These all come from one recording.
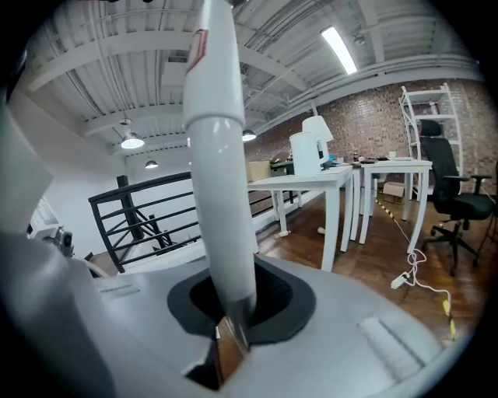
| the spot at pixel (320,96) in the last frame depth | 7.4 feet |
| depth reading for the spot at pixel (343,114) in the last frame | 6.6 feet |
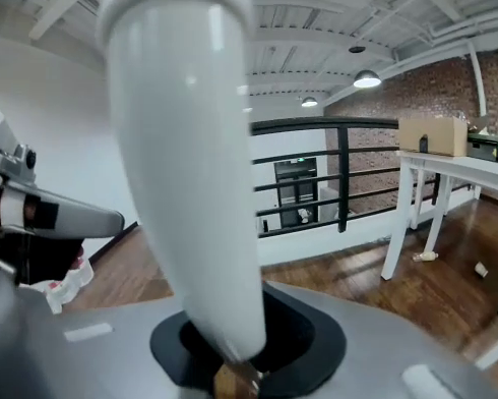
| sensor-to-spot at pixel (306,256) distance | 3.6 feet |
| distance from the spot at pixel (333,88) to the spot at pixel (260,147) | 12.1 feet |
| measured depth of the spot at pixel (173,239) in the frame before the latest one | 16.9 feet |
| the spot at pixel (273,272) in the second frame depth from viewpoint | 3.3 feet |
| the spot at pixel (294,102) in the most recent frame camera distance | 17.4 feet |
